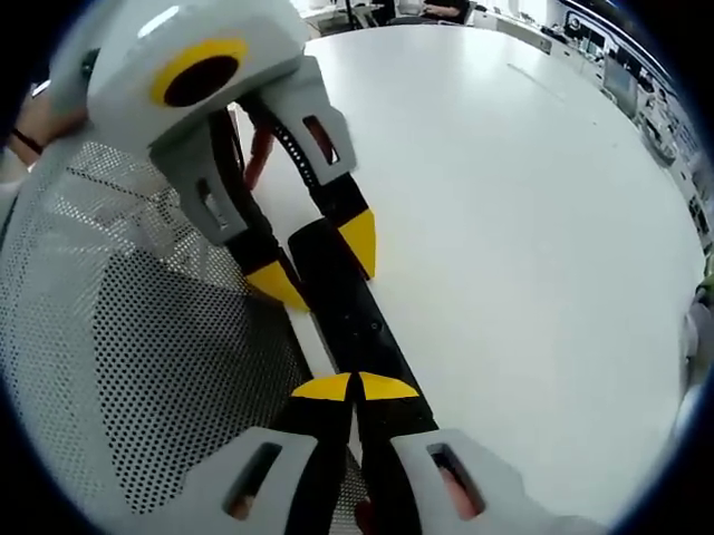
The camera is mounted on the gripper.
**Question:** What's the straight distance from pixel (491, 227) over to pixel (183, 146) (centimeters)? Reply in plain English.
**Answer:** approx 20.7 centimeters

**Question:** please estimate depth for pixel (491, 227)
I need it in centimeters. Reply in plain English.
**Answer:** About 16.5 centimeters from the camera.

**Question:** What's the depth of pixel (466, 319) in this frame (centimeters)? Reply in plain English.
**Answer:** Around 14.4 centimeters.

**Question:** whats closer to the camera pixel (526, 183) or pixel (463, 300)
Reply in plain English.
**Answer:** Going with pixel (463, 300).

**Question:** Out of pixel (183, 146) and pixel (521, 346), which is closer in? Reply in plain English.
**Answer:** Closer: pixel (183, 146)

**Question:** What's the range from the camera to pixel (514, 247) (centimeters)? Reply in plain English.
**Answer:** 15.6 centimeters, roughly.

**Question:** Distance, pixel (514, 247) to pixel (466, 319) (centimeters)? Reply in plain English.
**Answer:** I'd say 7.3 centimeters.

